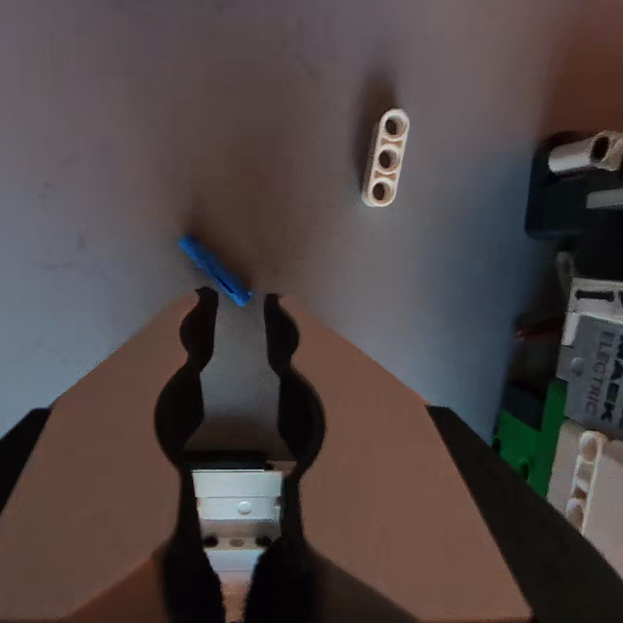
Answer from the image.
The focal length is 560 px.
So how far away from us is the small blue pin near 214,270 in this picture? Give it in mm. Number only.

149

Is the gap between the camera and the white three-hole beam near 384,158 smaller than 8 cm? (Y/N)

N

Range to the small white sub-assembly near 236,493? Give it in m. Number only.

0.16

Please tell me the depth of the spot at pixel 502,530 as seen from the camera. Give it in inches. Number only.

3

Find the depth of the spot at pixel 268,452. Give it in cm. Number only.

16

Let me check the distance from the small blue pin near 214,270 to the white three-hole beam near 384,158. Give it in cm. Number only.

5

